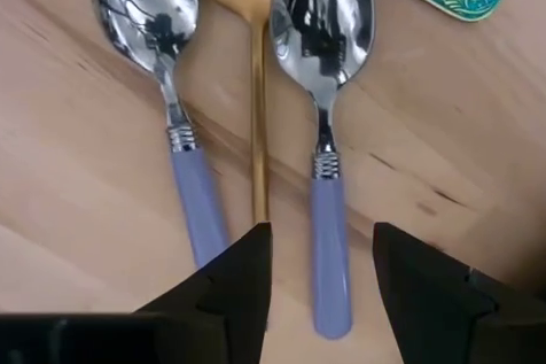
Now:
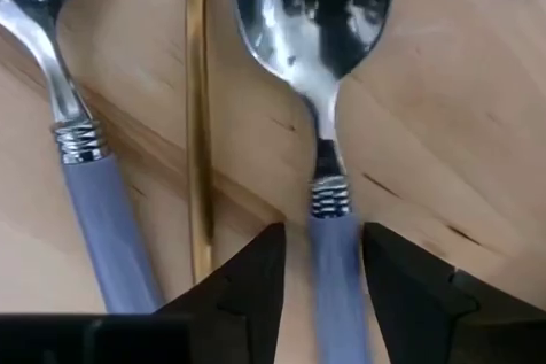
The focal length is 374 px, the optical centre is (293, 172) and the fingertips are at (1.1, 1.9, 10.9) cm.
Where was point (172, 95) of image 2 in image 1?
[241, 107]
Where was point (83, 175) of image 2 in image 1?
[183, 159]
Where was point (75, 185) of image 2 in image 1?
[177, 165]
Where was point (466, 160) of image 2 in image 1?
[443, 142]
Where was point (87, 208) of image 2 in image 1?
[184, 181]
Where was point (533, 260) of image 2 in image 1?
[502, 215]
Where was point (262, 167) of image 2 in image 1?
[298, 151]
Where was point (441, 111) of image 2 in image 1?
[422, 108]
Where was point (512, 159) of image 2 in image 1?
[476, 139]
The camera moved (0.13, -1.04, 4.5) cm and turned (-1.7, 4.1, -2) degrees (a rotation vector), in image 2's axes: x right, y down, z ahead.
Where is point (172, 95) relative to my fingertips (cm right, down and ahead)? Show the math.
Same point in image 1: (241, 107)
Lens distortion: small
Corrected for the turn = (241, 107) rotated by (1.7, -4.1, 2) degrees = (216, 92)
Parallax in x = 216 - 172 = 44 px
Pixels from centre = 216 - 293 = -77 px
Depth = (focal length * move right - pixels from centre * move ahead) / parallax = (374 * 0.13 - (-77) * 4.5) / 44 = (48.62 - (-346.5)) / 44 = 395.12 / 44 = 9.0 cm
Right of the camera = (x - centre x) * depth / focal length = (172 - 293) * 9.0 / 374 = -2.9 cm
Down from the camera = (y - centre y) * depth / focal length = (95 - 172) * 9.0 / 374 = -1.9 cm
From the fingertips = (right, down, depth) - fingertips = (-2.9, -1.9, 9.0) - (1.1, 1.9, 10.9) = (-4.0, -3.8, -1.9) cm
Between the fingers? no
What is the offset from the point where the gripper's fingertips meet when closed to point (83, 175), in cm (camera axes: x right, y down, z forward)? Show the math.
Same point in image 1: (183, 159)
Lens distortion: small
Corrected for the turn = (183, 159) rotated by (1.7, -4.1, 2) degrees = (154, 143)
Parallax in x = 154 - 83 = 71 px
Pixels from centre = 154 - 293 = -139 px
Depth = (focal length * move right - pixels from centre * move ahead) / parallax = (374 * 0.13 - (-139) * 4.5) / 71 = (48.62 - (-625.5)) / 71 = 674.12 / 71 = 9.5 cm
Right of the camera = (x - centre x) * depth / focal length = (83 - 293) * 9.5 / 374 = -5.3 cm
Down from the camera = (y - centre y) * depth / focal length = (175 - 172) * 9.5 / 374 = 0.1 cm
From the fingertips = (right, down, depth) - fingertips = (-5.3, 0.1, 9.5) - (1.1, 1.9, 10.9) = (-6.4, -1.8, -1.4) cm
Between the fingers? no
